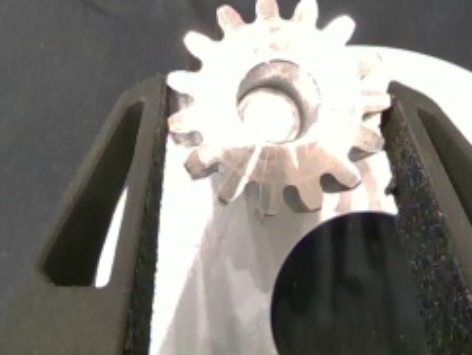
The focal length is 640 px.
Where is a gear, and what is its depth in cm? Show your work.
Pixel: (285, 100)
Endpoints: (181, 107), (389, 99)
Apparent size = √((389 - 181)² + (107 - 99)²) = 208 px
Actual size ≈ 3.7 cm
Distance = focal length · actual size / apparent size = 640 · 3.7 / 208 = 11.4 cm
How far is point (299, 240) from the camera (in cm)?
16.8
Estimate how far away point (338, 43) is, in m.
0.114
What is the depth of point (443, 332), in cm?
8.9
